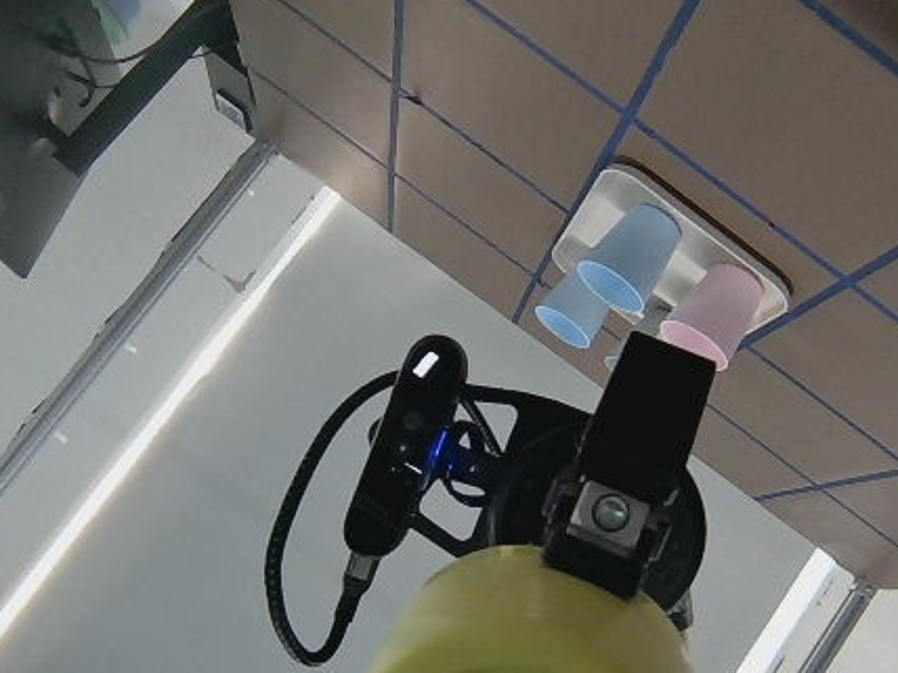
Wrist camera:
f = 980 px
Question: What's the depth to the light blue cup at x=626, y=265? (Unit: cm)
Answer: 92

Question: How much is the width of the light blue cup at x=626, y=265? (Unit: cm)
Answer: 6

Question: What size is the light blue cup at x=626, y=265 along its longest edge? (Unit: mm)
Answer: 102

